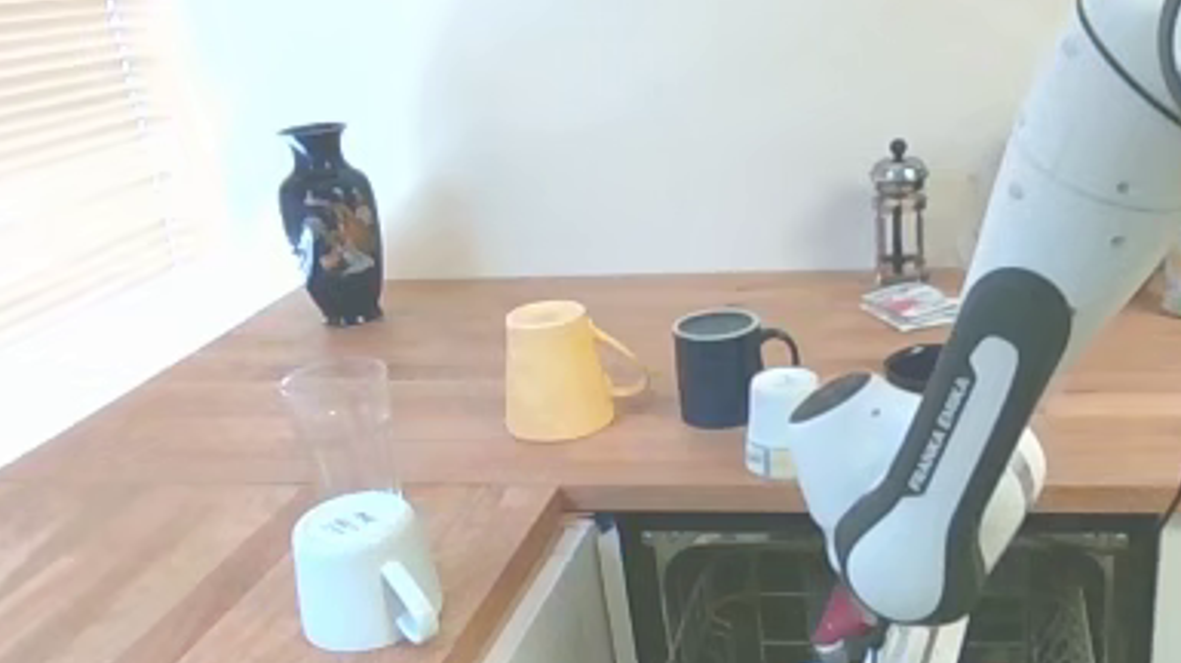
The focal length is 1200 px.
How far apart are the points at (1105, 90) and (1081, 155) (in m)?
0.035
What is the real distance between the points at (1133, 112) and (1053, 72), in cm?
5.4
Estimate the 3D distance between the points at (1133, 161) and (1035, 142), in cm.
5.7
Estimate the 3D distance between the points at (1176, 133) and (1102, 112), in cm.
3.8
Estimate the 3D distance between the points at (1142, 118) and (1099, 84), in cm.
2.8
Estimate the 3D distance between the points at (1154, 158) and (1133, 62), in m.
0.050
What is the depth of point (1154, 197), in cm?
63.5
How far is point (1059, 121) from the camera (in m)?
0.637
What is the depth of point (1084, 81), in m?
0.620
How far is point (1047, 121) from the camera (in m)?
0.644
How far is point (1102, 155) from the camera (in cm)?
62.6
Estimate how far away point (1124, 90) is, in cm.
60.7
